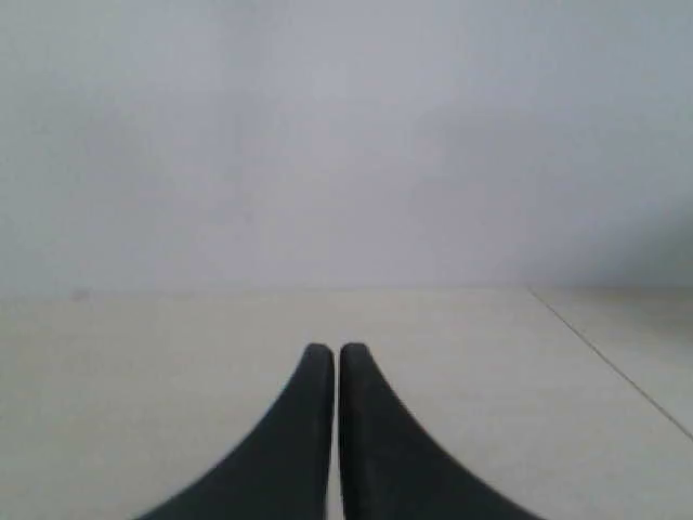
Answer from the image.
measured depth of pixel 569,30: 596 millimeters
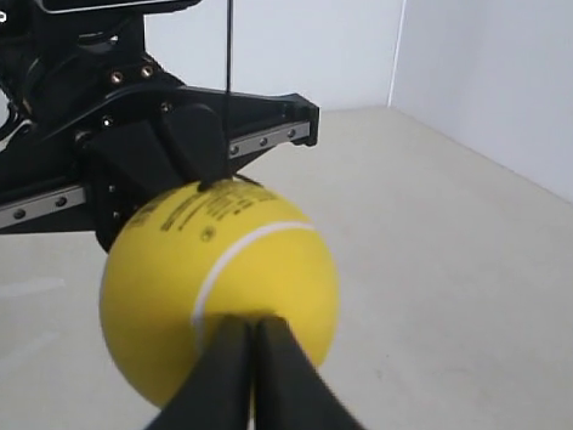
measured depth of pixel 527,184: 844 millimeters
